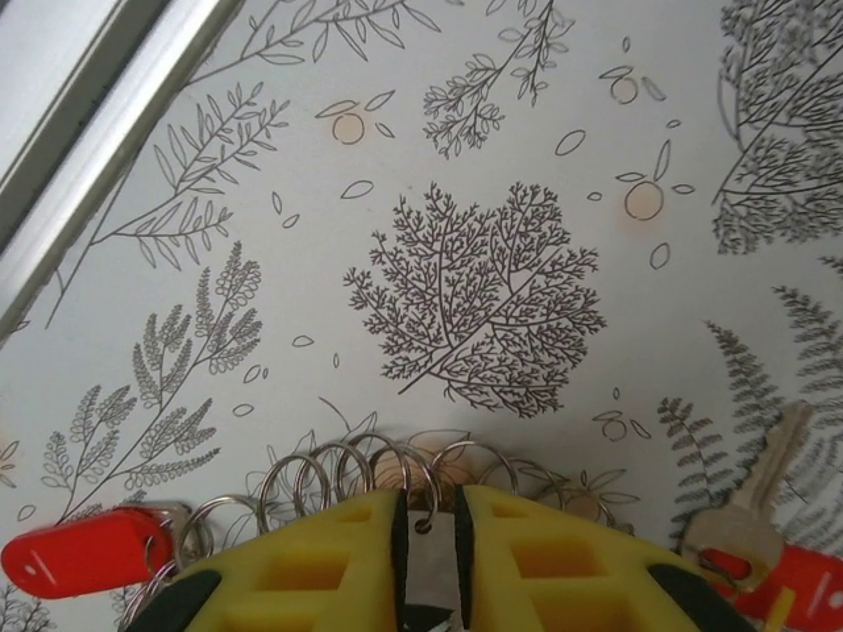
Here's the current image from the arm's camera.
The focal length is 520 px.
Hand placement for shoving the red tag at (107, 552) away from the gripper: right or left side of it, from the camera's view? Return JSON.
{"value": "right"}

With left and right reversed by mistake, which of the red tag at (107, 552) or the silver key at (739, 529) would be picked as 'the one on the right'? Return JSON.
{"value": "the red tag"}

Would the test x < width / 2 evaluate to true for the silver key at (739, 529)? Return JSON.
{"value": "no"}

